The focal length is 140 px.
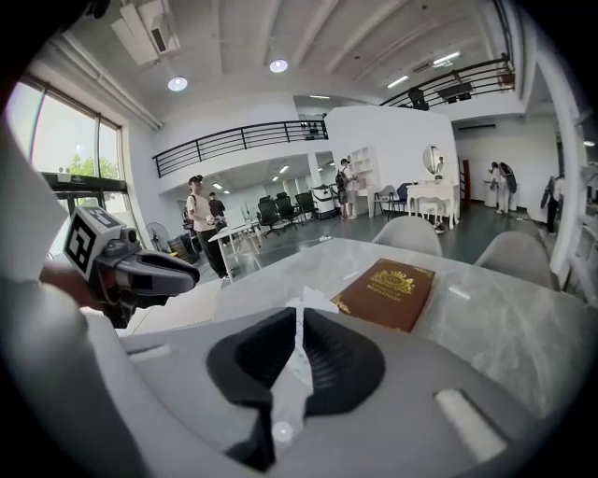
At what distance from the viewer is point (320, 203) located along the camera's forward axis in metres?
4.310

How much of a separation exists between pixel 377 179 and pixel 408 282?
157.16 inches

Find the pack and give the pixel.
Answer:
(297,322)

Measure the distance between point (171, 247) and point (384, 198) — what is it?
19.438 ft

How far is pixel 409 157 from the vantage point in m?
2.371

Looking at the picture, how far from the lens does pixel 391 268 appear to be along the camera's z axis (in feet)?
1.026

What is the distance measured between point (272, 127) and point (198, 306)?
536.0 centimetres

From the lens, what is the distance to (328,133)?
14.479ft

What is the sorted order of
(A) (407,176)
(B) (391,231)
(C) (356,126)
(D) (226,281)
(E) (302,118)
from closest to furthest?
(B) (391,231) → (D) (226,281) → (A) (407,176) → (C) (356,126) → (E) (302,118)

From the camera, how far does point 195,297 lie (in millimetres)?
1730

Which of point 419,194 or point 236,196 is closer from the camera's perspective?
point 419,194

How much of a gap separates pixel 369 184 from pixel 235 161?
4.072 metres

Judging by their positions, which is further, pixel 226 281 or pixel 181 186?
pixel 181 186

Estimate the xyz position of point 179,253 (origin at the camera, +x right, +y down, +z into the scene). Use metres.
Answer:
(-3.327, 0.418, 3.177)

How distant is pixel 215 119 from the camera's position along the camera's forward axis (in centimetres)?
330.7

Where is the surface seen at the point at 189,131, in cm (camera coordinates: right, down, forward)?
(-355.2, -343.0, 312.4)

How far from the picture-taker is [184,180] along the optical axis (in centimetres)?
343.1

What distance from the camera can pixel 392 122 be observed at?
2.316 meters
